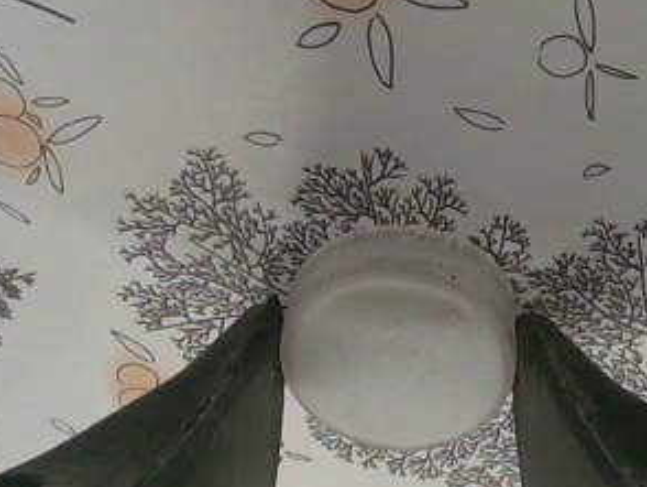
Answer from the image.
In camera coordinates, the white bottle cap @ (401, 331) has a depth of 14cm.
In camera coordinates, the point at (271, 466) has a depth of 13cm.
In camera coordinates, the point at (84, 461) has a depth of 8cm.
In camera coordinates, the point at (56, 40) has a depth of 13cm.
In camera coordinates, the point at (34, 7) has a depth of 13cm.
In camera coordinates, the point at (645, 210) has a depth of 13cm.
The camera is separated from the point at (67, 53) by 13cm.
